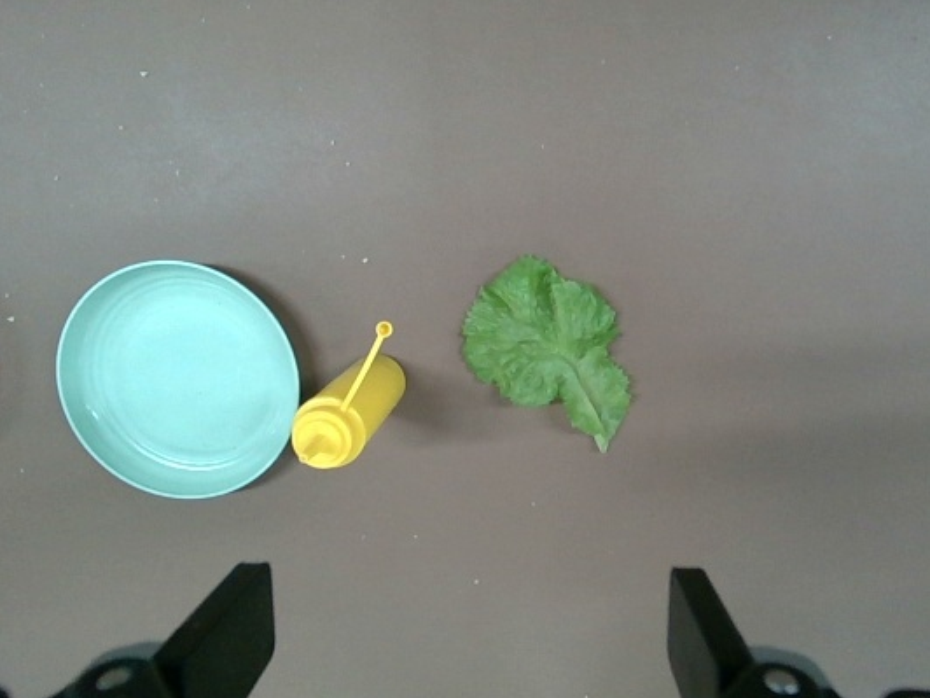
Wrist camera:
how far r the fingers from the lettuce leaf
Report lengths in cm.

Approximately 38.6 centimetres.

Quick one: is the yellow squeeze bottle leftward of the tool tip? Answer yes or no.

Yes.

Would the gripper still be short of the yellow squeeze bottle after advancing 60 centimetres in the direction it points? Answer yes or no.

No.

